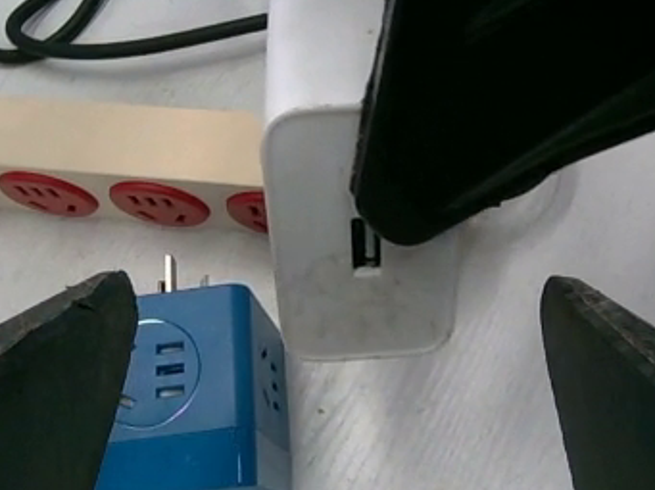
Prompt: Tell me the sideways offset of the blue adapter relative to the end effector.
1. 39mm to the right
2. 39mm to the left
Response: 2

Prompt: How far is the white plug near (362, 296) laterally from where the fingertips are?
Response: 5mm to the right

